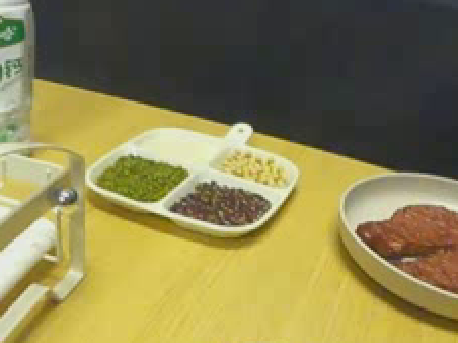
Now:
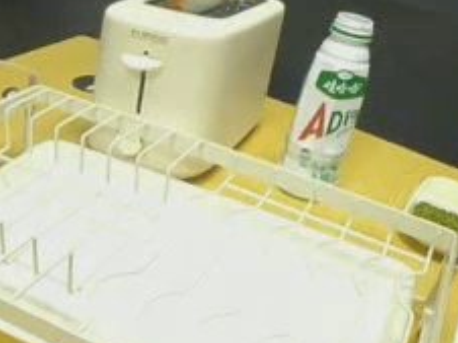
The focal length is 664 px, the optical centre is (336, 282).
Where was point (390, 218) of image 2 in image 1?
[2, 164]
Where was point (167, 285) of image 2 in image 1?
out of view
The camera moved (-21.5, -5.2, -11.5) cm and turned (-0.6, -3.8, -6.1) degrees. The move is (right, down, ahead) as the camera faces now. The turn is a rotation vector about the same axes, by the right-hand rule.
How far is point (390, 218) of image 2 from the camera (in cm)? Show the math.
In image 1: (2, 164)
Lens distortion: too large to triangulate
Estimated depth ≈ 50.1 cm
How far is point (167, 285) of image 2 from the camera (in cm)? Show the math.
In image 1: out of view, so can't triangulate
Estimated depth ≈ 45.0 cm
